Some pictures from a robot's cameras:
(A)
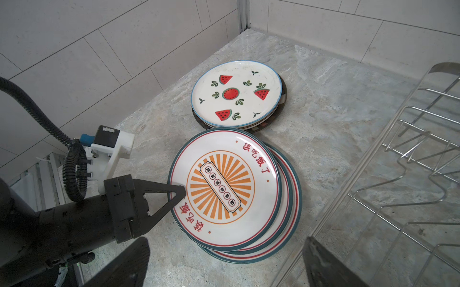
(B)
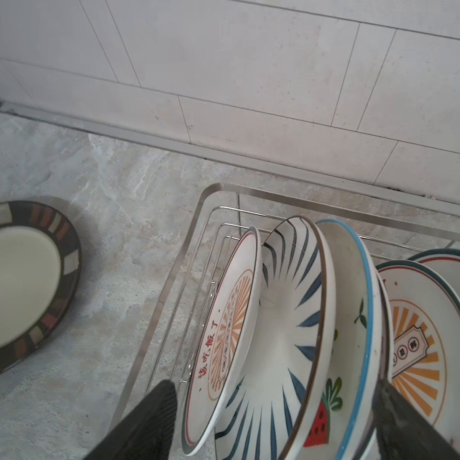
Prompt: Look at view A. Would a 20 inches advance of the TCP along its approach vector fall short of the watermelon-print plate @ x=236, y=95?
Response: No.

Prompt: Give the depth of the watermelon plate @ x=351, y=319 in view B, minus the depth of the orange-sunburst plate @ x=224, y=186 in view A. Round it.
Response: -4 inches.

